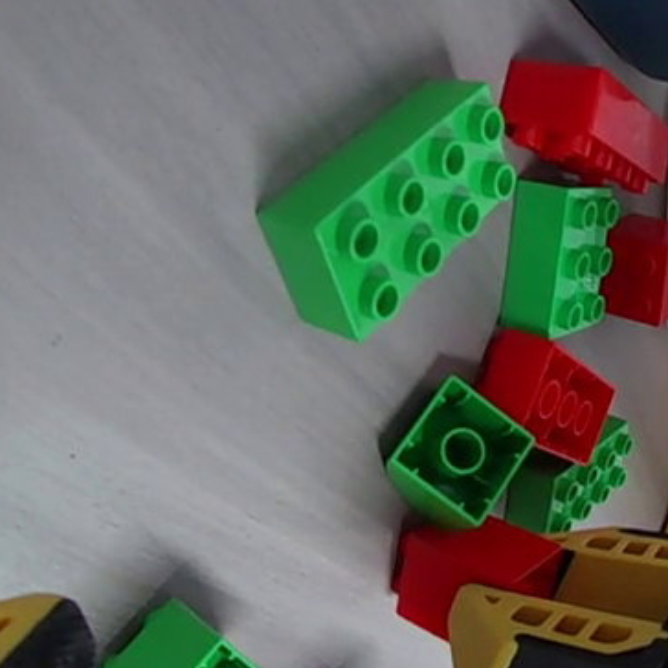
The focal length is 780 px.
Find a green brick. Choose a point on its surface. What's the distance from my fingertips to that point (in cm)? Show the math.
Where the fingertips would meet: at (404, 665), depth ≈ 9.0 cm
Green brick: at (371, 224), depth ≈ 16.2 cm
Ahead = object depth − fingertip depth = 16.2 − 9.0 = 7.2 cm
Right of the fingertips ≈ -0.5 cm
Down from the fingertips ≈ -6.1 cm
Straight-line distance = √(ahead² + right² + down²) = √(7.2² + (-0.5)² + (-6.1)²) = 9.4 cm
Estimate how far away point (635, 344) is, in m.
0.35
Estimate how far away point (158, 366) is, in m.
0.15
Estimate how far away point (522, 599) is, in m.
0.20
